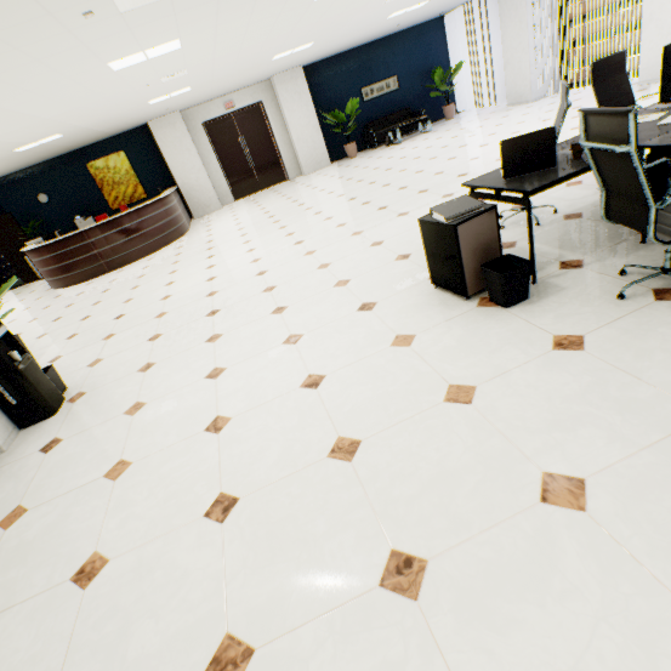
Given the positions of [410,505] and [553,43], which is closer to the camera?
[410,505]

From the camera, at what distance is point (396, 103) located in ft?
44.1

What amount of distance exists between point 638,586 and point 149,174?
1413 centimetres

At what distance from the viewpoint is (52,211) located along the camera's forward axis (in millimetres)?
11722

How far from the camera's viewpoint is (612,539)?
4.85ft

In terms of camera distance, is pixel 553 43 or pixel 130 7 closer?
pixel 130 7

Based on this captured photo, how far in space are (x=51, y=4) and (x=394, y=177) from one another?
6299 mm

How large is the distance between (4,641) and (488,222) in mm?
3766

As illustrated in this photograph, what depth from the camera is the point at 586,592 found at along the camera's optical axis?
137cm

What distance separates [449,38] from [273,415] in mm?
15488

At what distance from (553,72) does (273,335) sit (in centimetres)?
1196

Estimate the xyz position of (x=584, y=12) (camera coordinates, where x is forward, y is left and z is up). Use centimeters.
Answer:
(6009, -3814, 4971)

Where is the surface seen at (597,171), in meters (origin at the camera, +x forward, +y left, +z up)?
(2.42, -1.60, 1.01)

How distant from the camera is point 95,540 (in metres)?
2.22

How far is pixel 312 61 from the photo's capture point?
11.7 meters

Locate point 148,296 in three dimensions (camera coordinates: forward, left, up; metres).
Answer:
(6.31, 3.10, 0.65)

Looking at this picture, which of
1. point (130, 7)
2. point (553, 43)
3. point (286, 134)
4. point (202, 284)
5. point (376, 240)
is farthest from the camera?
point (286, 134)

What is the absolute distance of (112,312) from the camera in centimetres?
619

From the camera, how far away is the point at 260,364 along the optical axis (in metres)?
3.32

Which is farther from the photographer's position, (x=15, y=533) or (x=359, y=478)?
(x=15, y=533)

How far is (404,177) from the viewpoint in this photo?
7828mm

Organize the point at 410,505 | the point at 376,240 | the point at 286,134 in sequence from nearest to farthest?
the point at 410,505, the point at 376,240, the point at 286,134

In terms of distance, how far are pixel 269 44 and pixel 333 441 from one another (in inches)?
313
